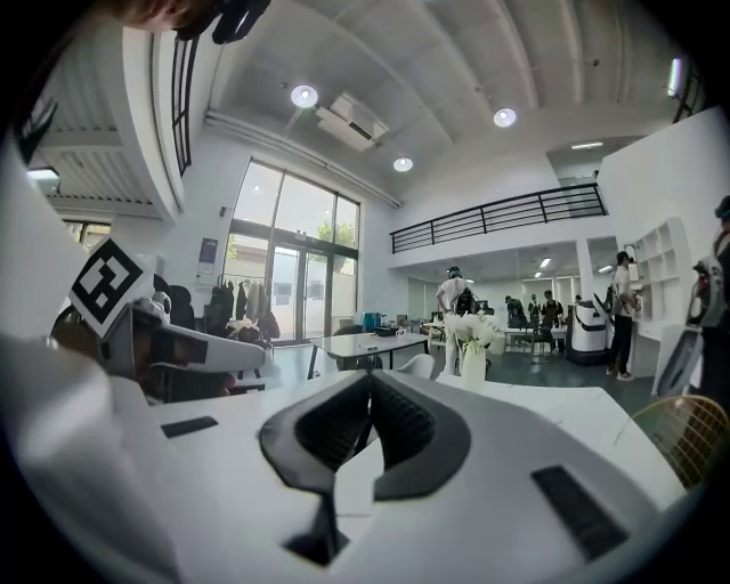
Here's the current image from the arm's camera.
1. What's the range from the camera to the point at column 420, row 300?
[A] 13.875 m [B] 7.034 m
B
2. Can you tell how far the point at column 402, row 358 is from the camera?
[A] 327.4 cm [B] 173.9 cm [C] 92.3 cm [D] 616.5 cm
A
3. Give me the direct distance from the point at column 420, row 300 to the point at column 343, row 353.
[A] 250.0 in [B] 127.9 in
A
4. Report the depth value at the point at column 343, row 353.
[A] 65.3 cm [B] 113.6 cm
B
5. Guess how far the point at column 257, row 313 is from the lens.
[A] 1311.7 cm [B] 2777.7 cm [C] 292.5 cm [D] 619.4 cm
C
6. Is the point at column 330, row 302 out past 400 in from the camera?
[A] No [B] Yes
A
